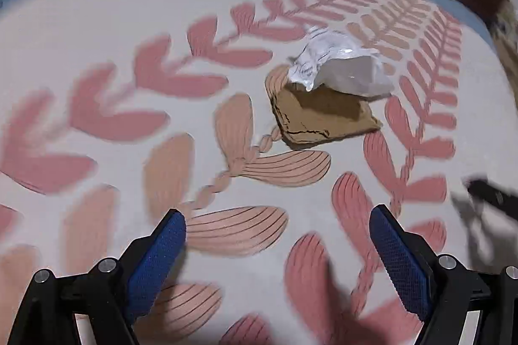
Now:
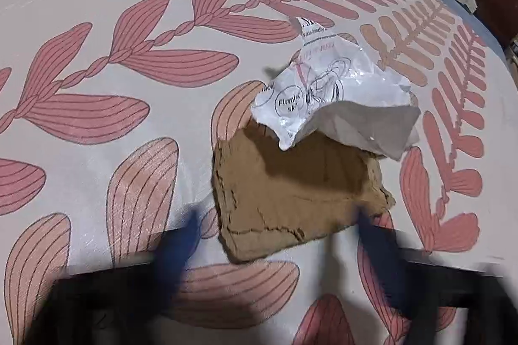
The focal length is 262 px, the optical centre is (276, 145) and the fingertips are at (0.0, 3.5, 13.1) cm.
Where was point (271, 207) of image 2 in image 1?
[308, 122]
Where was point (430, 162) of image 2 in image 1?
[408, 106]
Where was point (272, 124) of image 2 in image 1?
[300, 81]
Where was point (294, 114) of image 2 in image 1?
[312, 77]
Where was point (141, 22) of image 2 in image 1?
[204, 33]
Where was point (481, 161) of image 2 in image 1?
[455, 108]
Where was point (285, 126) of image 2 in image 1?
[308, 83]
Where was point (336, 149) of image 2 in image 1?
[338, 96]
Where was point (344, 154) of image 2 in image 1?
[344, 99]
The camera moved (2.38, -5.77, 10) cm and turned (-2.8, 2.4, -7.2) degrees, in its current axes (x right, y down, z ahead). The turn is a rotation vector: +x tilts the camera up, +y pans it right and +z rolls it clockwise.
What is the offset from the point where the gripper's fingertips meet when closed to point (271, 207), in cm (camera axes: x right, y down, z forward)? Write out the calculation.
Same point in image 1: (308, 122)
Lens distortion: small
Without the rotation = (308, 122) rotated by (2.8, -2.4, 7.2) degrees = (301, 113)
Shift in y = 113 - 207 = -94 px
Pixels from centre = 113 - 145 = -32 px
Depth = (focal length · move down - pixels from centre · move ahead) / shift = (262 · (-5.77) - (-32) · 10) / (-94) = (-1511.74 - (-320)) / (-94) = -1191.74 / (-94) = 12.7 cm
Right of the camera = (x - centre x) · depth / focal length = (271 - 276) · 12.7 / 262 = -0.2 cm
Down from the camera = (y - centre y) · depth / focal length = (207 - 145) · 12.7 / 262 = 3.0 cm
Offset = (right, down, depth) - fingertips = (-0.2, 3.0, 12.7) - (0.0, 3.5, 13.1) = (-0.2, -0.5, -0.4) cm
Between the fingers? yes
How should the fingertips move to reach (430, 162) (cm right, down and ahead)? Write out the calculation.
Same point in image 1: (408, 106)
Lens distortion: too large to triangulate
Depth by eye ≈ 19.8 cm
Right of the camera ≈ 13.4 cm
Down from the camera ≈ 1.5 cm
Offset = (right, down, depth) - fingertips = (13.4, 1.5, 19.8) - (0.0, 3.5, 13.1) = (13.4, -2.0, 6.7) cm
Between the fingers? no
